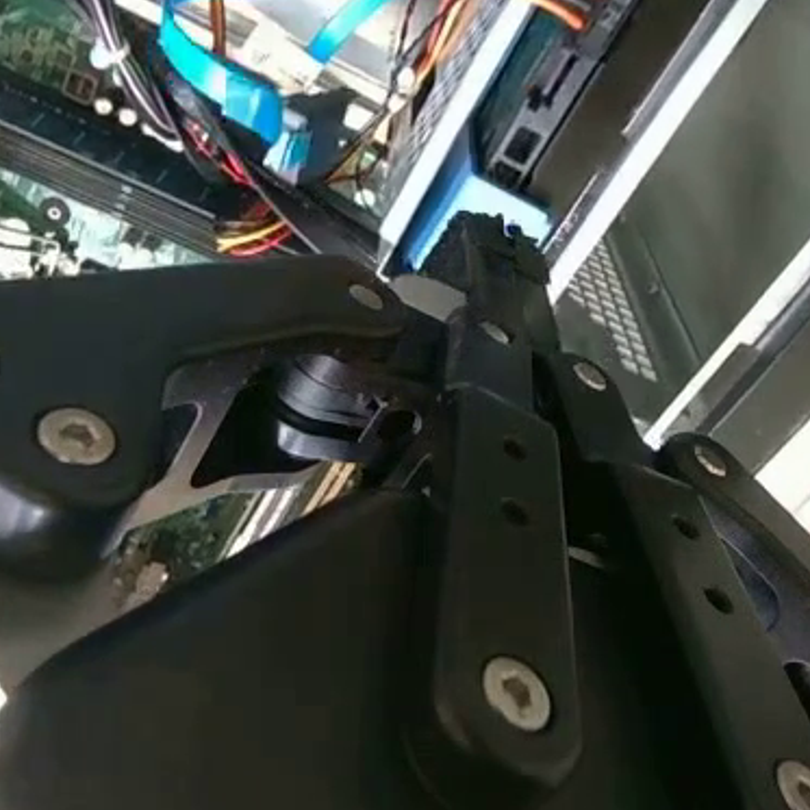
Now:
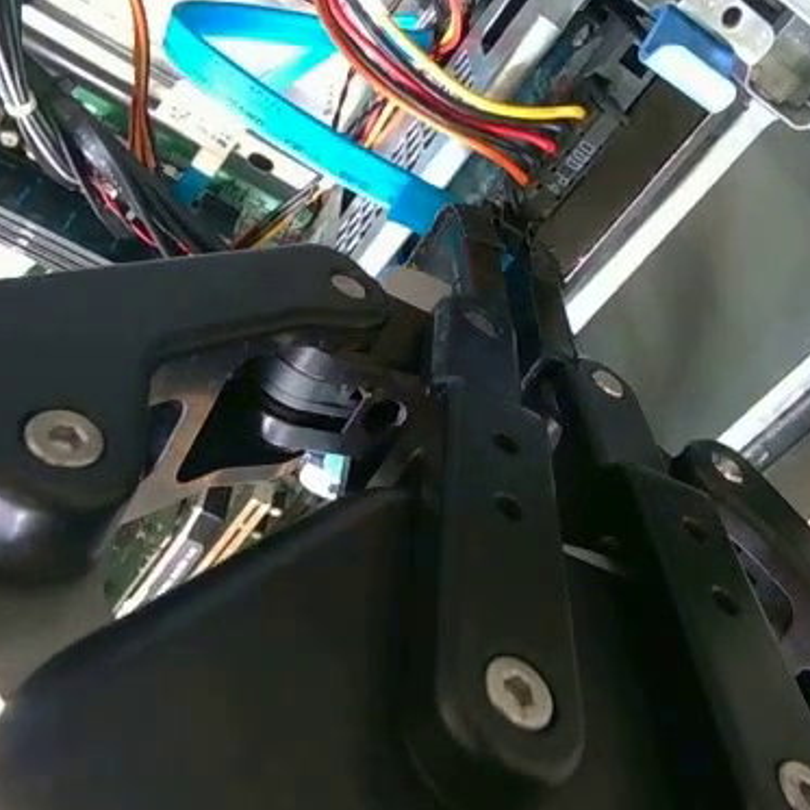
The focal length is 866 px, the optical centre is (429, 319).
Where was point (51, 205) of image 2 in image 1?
[144, 165]
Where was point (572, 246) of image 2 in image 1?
[625, 96]
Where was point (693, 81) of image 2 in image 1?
out of view
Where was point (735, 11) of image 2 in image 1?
out of view
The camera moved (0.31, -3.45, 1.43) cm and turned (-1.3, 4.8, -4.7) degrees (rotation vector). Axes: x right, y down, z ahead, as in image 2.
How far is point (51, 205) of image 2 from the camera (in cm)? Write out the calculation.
Match in image 1: (144, 165)
Lens distortion: small
With the camera's turn undone = (144, 165) rotated by (1.3, -4.8, 4.7) degrees = (75, 113)
Disparity in y = 113 - 205 = -92 px
Pixels from centre = 113 - 319 = -206 px
Depth = (focal length × move down - pixels from centre × move ahead) / disparity = (866 × (-3.45) - (-206) × 1.43) / (-92) = (-2987.7 - (-294.58)) / (-92) = -2693.12 / (-92) = 29.3 cm
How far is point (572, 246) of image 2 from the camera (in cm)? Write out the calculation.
Match in image 1: (625, 96)
Lens distortion: small
With the camera's turn undone = (625, 96) rotated by (1.3, -4.8, 4.7) degrees = (569, 92)
Disparity in y = 92 - 246 = -154 px
Pixels from centre = 92 - 319 = -227 px
Depth = (focal length × move down - pixels from centre × move ahead) / disparity = (866 × (-3.45) - (-227) × 1.43) / (-154) = (-2987.7 - (-324.61)) / (-154) = -2663.09 / (-154) = 17.3 cm
